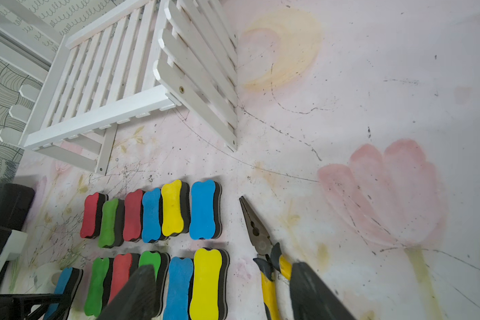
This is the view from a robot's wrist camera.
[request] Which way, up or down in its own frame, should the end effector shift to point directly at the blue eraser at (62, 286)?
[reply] Down
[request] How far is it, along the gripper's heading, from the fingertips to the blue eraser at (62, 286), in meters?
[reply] 0.150 metres
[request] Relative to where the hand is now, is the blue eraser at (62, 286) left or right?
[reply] Left
